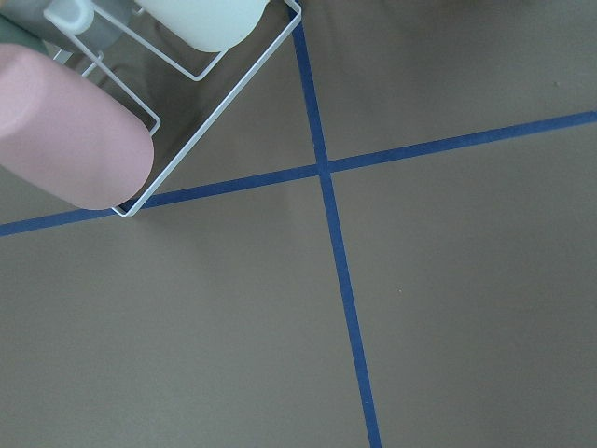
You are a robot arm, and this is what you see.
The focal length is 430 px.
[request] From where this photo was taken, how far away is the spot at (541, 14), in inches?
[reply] 14.2 in
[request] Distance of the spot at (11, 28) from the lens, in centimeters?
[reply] 24.6 cm
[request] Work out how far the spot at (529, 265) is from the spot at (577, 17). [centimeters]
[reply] 21.2 cm
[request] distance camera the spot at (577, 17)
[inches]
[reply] 14.2 in
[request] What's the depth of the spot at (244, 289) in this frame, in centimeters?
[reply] 37.6 cm
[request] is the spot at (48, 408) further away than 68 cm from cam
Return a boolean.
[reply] false
